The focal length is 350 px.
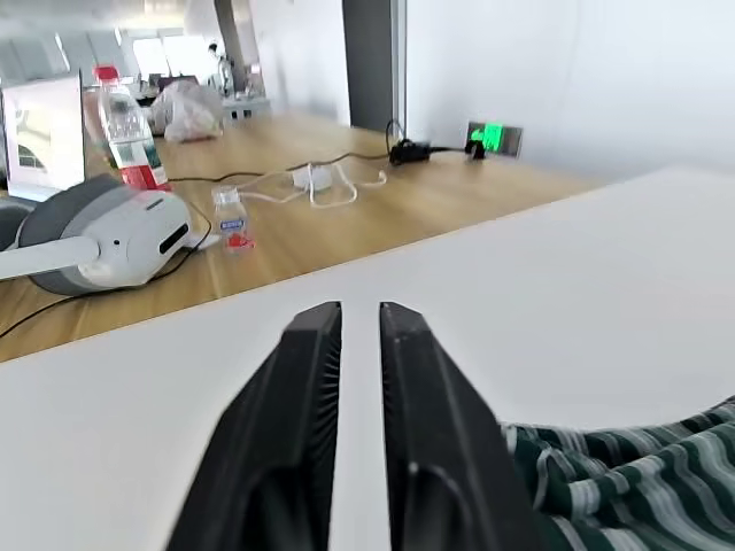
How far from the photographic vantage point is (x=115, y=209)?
0.35 metres

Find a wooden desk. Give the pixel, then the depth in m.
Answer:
(287, 218), 0.552 m

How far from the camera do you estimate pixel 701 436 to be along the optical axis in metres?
0.19

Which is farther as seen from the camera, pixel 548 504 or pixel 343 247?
pixel 343 247

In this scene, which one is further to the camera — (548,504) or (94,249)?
(94,249)

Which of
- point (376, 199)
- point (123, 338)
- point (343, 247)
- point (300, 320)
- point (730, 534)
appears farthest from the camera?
point (376, 199)

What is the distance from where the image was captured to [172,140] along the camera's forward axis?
113.3cm

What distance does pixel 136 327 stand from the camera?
1.094ft

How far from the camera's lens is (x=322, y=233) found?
1.633 ft

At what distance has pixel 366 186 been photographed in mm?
663

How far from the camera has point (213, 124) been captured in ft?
3.74

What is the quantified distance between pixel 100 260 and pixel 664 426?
46.5cm

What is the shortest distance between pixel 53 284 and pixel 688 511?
51.9cm

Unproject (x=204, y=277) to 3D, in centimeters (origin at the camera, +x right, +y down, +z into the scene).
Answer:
(-19.4, -2.2, 41.1)

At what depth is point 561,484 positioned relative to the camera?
179 mm

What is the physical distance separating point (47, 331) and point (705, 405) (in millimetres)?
544

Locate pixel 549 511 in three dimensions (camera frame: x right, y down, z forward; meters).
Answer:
(0.090, 0.108, 0.174)

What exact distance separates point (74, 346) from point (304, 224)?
1.021 ft
